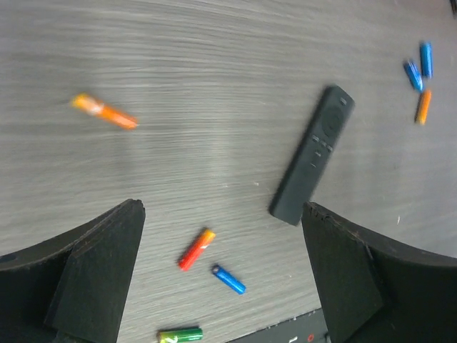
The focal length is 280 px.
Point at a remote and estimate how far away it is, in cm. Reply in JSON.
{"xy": [308, 163], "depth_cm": 29.1}
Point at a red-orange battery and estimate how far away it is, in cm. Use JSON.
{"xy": [207, 237], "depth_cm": 25.5}
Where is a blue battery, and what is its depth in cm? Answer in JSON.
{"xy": [219, 271], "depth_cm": 27.0}
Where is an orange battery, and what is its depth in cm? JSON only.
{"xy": [83, 101], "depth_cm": 19.2}
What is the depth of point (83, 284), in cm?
8.5
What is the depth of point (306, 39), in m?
0.275
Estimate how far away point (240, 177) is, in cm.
26.9
